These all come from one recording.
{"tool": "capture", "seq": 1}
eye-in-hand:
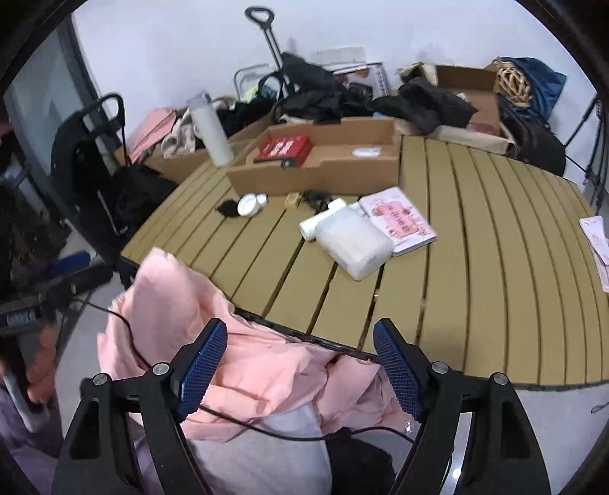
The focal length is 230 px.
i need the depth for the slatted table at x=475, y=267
Approx. 24.1 centimeters.
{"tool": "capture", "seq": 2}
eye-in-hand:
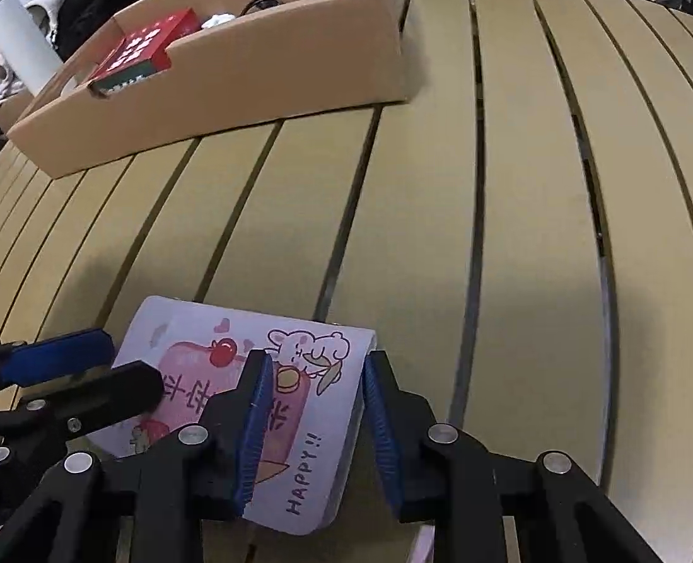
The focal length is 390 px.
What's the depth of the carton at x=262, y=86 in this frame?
Approx. 19.1 centimeters.
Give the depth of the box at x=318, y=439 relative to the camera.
Approx. 11.4 centimeters.
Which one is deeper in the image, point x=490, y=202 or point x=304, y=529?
Point x=490, y=202.
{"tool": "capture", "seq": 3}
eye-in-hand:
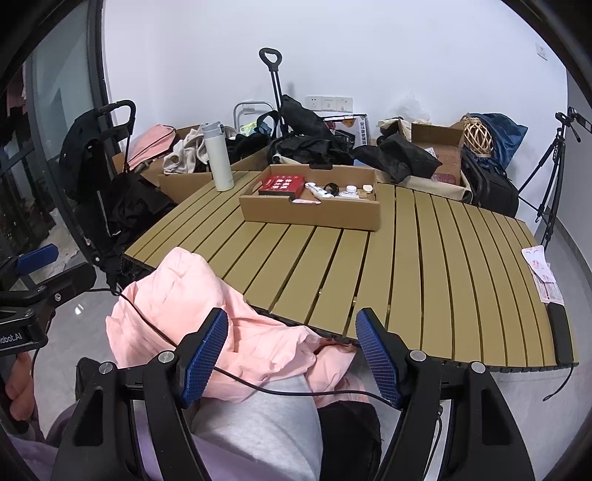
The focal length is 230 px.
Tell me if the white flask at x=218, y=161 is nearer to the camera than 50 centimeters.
No.
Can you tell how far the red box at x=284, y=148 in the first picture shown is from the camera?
Approx. 48.7 centimeters.
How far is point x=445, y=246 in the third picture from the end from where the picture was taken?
Approx. 27.4 centimeters.
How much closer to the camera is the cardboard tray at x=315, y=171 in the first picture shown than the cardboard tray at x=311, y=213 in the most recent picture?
12.4 centimeters.
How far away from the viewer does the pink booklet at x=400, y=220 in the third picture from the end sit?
Approx. 29.4 centimeters.
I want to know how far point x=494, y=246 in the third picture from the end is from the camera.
Approx. 24.9 centimeters.
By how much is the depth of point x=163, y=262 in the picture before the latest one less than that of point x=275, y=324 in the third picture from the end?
8.0 centimeters.
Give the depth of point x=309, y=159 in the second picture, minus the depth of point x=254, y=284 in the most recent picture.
-19.4 centimeters.
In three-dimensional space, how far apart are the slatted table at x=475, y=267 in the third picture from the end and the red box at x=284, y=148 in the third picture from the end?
Approx. 44.4 centimeters.
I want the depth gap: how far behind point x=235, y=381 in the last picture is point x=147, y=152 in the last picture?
Approx. 96.1 centimeters.
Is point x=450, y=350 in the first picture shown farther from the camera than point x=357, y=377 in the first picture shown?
No.
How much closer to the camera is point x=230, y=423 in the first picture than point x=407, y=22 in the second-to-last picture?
8.4 centimeters.
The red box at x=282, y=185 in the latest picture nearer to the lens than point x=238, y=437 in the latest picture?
No.
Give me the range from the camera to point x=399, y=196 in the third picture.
Approx. 59.4 centimeters.
